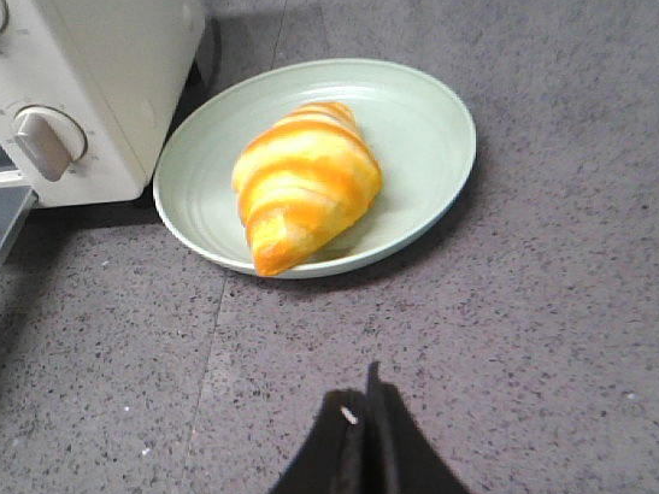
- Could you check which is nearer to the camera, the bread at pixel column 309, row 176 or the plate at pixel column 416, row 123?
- the bread
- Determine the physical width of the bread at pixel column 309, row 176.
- ~3.1 in
